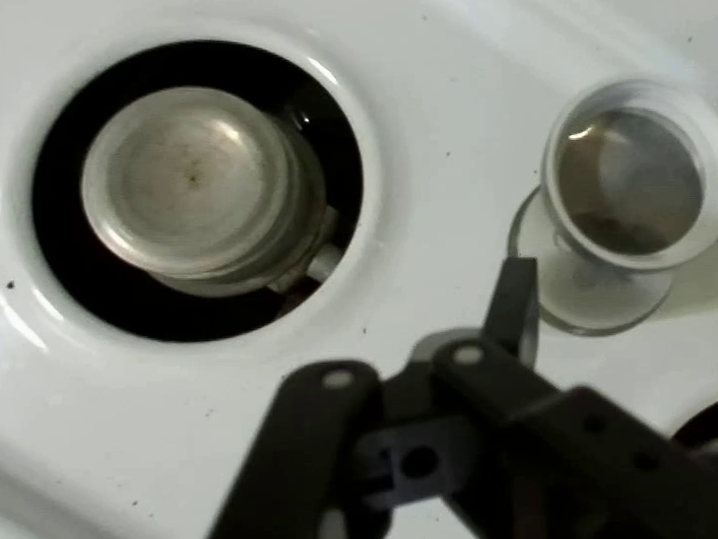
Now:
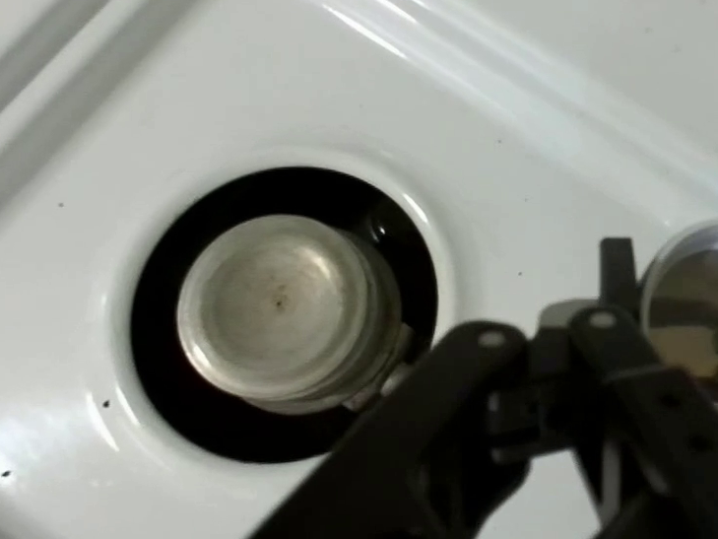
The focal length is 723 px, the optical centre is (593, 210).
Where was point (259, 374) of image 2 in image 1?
[175, 250]
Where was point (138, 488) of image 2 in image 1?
[52, 368]
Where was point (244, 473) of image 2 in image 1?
[166, 353]
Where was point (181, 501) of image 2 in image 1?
[99, 380]
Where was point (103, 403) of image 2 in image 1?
[7, 284]
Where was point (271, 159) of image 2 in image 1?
[180, 31]
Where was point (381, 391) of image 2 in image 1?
[307, 273]
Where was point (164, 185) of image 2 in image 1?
[61, 57]
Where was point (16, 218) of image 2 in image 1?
out of view
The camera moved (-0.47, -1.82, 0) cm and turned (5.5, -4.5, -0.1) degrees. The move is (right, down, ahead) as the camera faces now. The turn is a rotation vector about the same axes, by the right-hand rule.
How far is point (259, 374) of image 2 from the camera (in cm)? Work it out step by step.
In image 1: (175, 250)
Lens distortion: small
With the camera's turn undone = (175, 250) rotated by (-5.5, 4.5, 0.1) degrees = (244, 316)
Disparity in y = 316 - 374 = -58 px
Pixels from centre = 316 - 210 = 106 px
Depth = (focal length × move down - pixels from centre × move ahead) / disparity = (723 × (-1.82) - 106 × 0) / (-58) = (-1315.86 - 0) / (-58) = -1315.86 / (-58) = 22.7 cm
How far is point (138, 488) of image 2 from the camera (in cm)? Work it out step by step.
In image 1: (52, 368)
Lens distortion: small
With the camera's turn undone = (52, 368) rotated by (-5.5, 4.5, 0.1) degrees = (124, 431)
Disparity in y = 431 - 488 = -57 px
Pixels from centre = 431 - 210 = 221 px
Depth = (focal length × move down - pixels from centre × move ahead) / disparity = (723 × (-1.82) - 221 × 0) / (-57) = (-1315.86 - 0) / (-57) = -1315.86 / (-57) = 23.1 cm
